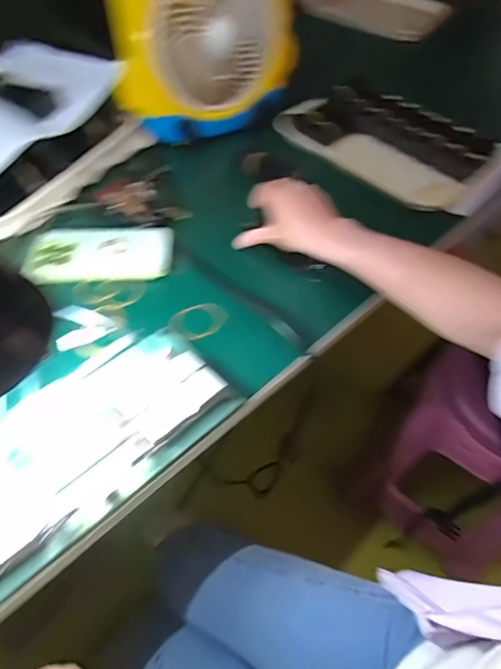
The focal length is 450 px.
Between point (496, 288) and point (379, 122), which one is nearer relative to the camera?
point (496, 288)

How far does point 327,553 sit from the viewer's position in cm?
101.3

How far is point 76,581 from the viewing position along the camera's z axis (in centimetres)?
92.3

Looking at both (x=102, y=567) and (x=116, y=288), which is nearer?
(x=116, y=288)

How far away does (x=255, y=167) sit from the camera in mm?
618

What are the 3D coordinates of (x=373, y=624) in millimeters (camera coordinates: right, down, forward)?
(136, 321, 498)

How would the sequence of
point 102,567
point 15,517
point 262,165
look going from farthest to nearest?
point 102,567, point 262,165, point 15,517

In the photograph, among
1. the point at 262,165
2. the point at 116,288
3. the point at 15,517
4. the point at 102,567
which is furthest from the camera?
the point at 102,567

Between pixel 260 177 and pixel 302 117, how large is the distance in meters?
0.162

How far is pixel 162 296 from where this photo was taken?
0.513 meters

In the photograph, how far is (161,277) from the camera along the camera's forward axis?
51.8 centimetres

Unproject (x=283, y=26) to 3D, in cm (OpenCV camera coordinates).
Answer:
(4.7, -43.9, 64.1)

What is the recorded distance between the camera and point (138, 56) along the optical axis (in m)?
0.587

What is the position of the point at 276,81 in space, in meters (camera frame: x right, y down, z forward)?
(0.041, -0.395, 0.705)

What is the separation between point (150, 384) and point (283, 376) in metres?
0.132

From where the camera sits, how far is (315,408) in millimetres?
969

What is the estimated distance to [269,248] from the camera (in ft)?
1.777

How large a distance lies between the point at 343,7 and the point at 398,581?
4.644 feet

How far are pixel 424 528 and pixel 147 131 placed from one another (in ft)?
2.974

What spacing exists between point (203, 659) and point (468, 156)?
741 millimetres

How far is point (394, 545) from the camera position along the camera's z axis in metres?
1.049

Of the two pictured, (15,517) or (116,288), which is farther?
(116,288)

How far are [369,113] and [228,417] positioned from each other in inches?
22.29
